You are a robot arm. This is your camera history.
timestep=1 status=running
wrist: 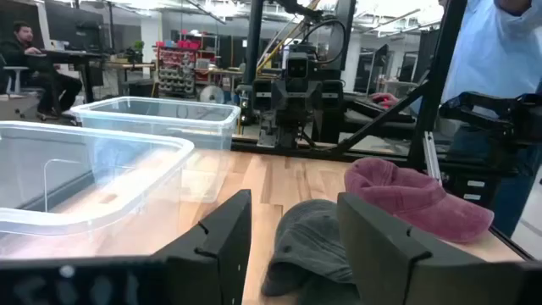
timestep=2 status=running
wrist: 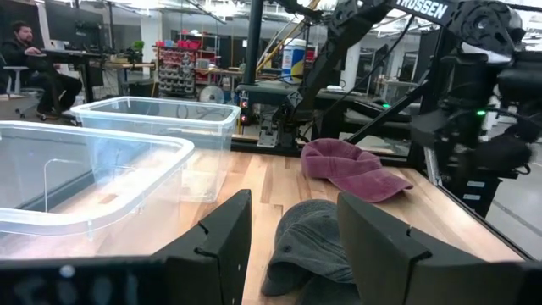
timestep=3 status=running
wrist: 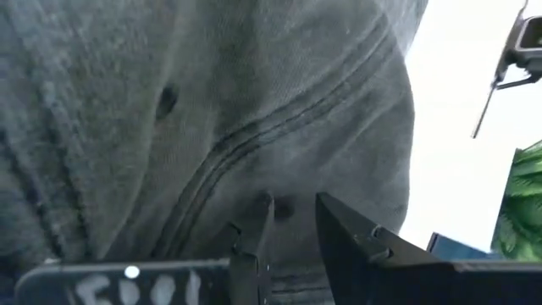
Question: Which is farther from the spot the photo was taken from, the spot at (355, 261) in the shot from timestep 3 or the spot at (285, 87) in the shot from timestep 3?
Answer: The spot at (285, 87) in the shot from timestep 3.

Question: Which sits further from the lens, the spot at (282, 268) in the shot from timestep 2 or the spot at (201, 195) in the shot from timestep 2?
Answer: The spot at (201, 195) in the shot from timestep 2.

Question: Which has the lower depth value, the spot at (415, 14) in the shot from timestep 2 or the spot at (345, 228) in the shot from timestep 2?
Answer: The spot at (345, 228) in the shot from timestep 2.

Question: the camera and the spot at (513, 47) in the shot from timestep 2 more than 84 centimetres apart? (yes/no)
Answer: No.

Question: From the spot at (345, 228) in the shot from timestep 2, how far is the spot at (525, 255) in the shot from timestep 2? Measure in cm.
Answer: 54.8 centimetres.

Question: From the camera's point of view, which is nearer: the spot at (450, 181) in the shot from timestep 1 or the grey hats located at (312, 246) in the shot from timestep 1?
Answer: The grey hats located at (312, 246) in the shot from timestep 1.

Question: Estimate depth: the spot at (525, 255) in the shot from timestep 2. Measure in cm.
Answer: 45.2 centimetres.

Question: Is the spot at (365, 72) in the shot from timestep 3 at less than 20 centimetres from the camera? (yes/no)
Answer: Yes.

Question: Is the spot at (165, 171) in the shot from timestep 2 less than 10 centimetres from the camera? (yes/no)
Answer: No.

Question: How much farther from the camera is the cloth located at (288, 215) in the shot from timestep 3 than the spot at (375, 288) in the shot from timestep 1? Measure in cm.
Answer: 3.8 centimetres.

